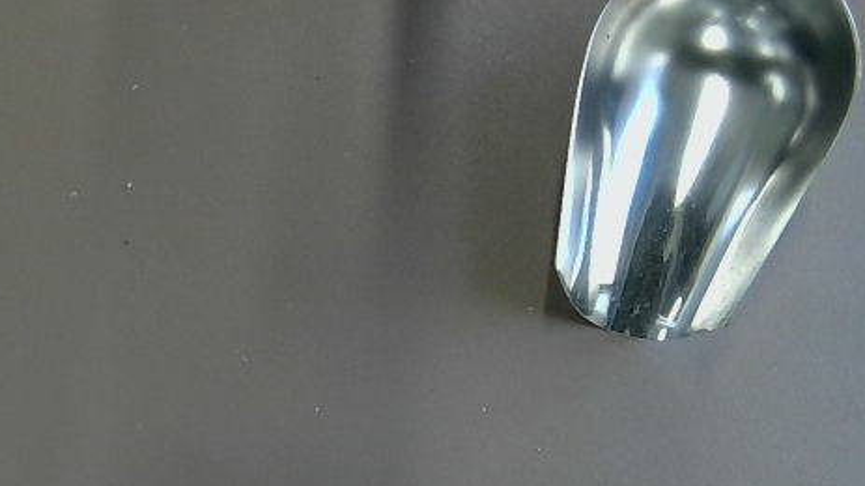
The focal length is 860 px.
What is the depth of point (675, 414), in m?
0.341
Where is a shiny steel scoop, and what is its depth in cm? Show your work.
Location: (701, 141)
Edges: (589, 41), (816, 169)
Apparent size = √((816 - 589)² + (169 - 41)²) = 261 px
True size ≈ 9.6 cm
Distance from the camera = focal length × true size / apparent size = 860 × 9.6 / 261 = 31.6 cm
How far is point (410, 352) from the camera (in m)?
0.349
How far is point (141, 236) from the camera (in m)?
0.359
